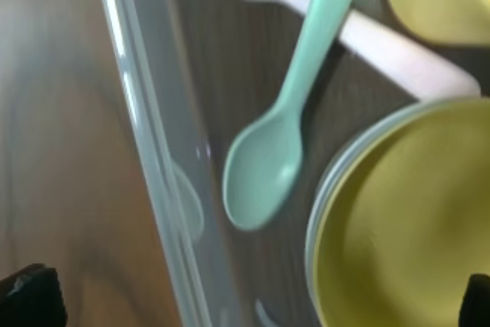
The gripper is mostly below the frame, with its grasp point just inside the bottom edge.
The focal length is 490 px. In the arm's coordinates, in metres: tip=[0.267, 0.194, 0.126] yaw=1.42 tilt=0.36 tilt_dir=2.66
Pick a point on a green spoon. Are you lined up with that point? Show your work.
Green spoon: at (263, 162)
Spot straight below the gripper: (220, 180)
Offset right in the picture ≈ 0.021 m
Offset up in the picture ≈ 0.008 m
Picture right, in the arm's axes = (cos(yaw), sin(yaw)) = (cos(1.42), sin(1.42)) = (0.150, 0.989)
Picture up, in the arm's axes = (-sin(yaw), cos(yaw)) = (-0.989, 0.150)
Move = offset right × picture right + offset up × picture up = 0.021 × (0.150, 0.989) + 0.008 × (-0.989, 0.150) = (-0.005, 0.022) m
Target = tip + move = (0.267, 0.194) + (-0.005, 0.022) = (0.262, 0.216) m
Length of the move = √((-0.005)² + 0.022²) = 0.023 m
Lined up (within 0.02 m)? 0.023 ≥ 0.02, so no
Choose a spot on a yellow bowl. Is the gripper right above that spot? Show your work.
Yellow bowl: at (468, 191)
Spot straight below the gripper: (220, 180)
Offset right in the picture ≈ 0.110 m
Offset up in the picture ≈ -0.003 m
Picture right, in the arm's axes = (cos(yaw), sin(yaw)) = (cos(1.42), sin(1.42)) = (0.150, 0.989)
Picture up, in the arm's axes = (-sin(yaw), cos(yaw)) = (-0.989, 0.150)
Move = offset right × picture right + offset up × picture up = 0.110 × (0.150, 0.989) + (-0.003) × (-0.989, 0.150) = (0.019, 0.108) m
Target = tip + move = (0.267, 0.194) + (0.019, 0.108) = (0.286, 0.302) m
Length of the move = √(0.019² + 0.108²) = 0.110 m
Lined up (within 0.02 m)? 0.110 ≥ 0.02, so no
